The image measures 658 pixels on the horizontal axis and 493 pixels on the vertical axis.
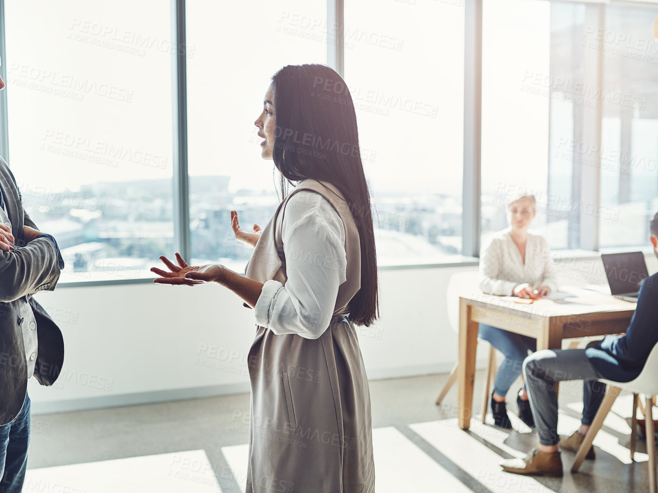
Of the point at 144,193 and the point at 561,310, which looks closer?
the point at 561,310

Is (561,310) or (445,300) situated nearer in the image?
(561,310)

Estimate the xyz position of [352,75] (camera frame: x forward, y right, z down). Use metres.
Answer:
(4.54, 0.16, -1.16)

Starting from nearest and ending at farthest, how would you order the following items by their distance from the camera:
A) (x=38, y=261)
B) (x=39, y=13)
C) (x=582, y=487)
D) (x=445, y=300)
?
1. (x=38, y=261)
2. (x=582, y=487)
3. (x=39, y=13)
4. (x=445, y=300)

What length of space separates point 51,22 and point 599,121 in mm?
4062

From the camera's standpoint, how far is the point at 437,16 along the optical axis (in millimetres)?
4793

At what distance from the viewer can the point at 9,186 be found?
64.9 inches

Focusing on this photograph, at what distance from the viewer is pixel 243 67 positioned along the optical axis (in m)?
4.28

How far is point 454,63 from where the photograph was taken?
4880 millimetres

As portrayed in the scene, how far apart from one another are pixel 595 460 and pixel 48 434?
2.78 metres

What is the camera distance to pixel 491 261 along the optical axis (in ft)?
12.2

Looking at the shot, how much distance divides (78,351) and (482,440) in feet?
7.63

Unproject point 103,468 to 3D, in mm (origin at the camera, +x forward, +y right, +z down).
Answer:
(3002, -1056, 1041)

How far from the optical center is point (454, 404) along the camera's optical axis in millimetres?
4040

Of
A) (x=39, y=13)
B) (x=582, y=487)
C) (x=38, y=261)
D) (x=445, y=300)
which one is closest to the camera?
(x=38, y=261)

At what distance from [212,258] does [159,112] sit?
981 millimetres

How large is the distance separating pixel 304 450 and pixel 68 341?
2.77m

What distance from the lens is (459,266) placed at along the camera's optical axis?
4801 mm

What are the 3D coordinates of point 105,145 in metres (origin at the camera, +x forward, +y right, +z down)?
(3.96, -1.36, -0.62)

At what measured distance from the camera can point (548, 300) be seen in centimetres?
345

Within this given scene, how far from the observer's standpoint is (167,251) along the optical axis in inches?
164

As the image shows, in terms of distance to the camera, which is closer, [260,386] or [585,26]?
[260,386]

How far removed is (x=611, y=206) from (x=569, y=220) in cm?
44
